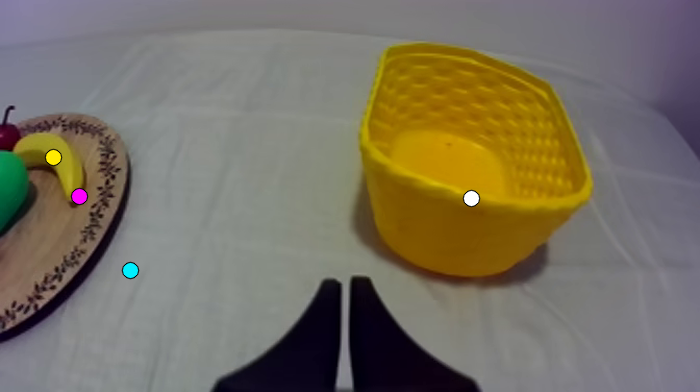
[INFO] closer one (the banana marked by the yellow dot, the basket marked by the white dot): The basket
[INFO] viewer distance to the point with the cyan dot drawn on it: 28.2 cm
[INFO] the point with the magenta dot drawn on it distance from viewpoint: 31.9 cm
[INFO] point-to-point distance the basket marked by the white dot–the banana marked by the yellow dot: 38.2 cm
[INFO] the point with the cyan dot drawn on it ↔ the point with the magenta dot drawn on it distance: 10.9 cm
